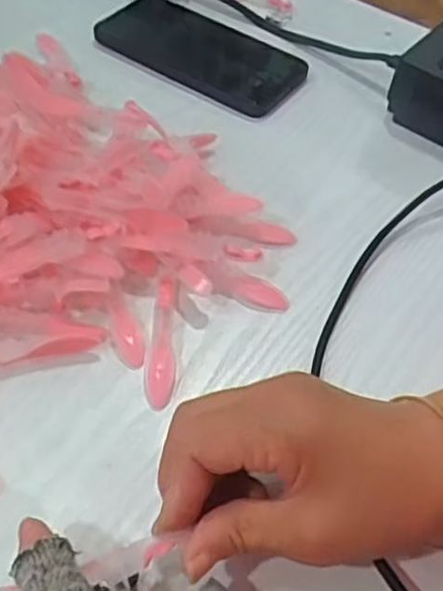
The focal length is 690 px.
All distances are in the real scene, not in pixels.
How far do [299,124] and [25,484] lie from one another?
11.79 inches

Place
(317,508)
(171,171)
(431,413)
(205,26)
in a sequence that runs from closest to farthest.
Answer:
(317,508) → (431,413) → (171,171) → (205,26)

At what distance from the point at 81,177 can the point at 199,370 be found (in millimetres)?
133

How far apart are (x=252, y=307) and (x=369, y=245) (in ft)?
0.29

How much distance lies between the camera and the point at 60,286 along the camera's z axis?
35.5 centimetres

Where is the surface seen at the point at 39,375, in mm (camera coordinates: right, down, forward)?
(-91, 40, 347)

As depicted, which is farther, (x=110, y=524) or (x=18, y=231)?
(x=18, y=231)

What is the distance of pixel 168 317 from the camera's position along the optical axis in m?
0.37

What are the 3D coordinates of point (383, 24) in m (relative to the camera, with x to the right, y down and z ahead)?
(0.143, -0.239, 0.594)

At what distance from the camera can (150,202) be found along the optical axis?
1.234ft

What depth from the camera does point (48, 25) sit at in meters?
0.54

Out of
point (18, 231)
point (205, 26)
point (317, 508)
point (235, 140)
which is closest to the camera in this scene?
point (317, 508)

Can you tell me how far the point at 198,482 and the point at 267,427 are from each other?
34 millimetres

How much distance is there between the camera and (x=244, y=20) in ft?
1.81

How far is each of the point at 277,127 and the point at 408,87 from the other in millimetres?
95

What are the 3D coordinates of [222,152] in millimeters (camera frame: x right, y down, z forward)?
(1, -97, 459)

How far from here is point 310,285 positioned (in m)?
0.39

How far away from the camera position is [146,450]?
12.71 inches

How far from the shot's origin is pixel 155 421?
0.33 m

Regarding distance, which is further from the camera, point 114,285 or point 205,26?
point 205,26

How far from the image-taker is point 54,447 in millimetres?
323

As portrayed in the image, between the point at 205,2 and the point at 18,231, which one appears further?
the point at 205,2

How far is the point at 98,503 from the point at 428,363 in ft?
0.60
